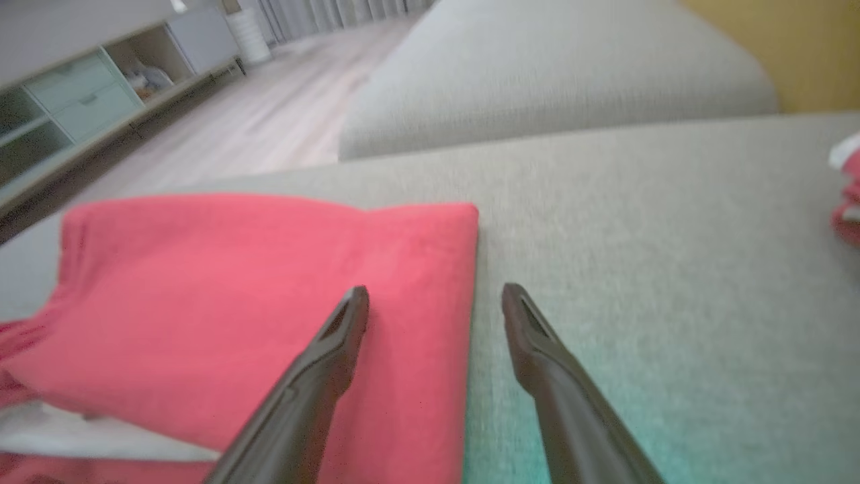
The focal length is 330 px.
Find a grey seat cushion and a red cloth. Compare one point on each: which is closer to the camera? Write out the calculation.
Grey seat cushion: pixel (508, 68), depth ≈ 40.7 cm
Red cloth: pixel (207, 277), depth ≈ 13.0 cm
Comparison: 13.0 < 40.7
Closer to the camera: red cloth
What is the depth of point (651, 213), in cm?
15.7
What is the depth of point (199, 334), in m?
0.112
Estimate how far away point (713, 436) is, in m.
0.090
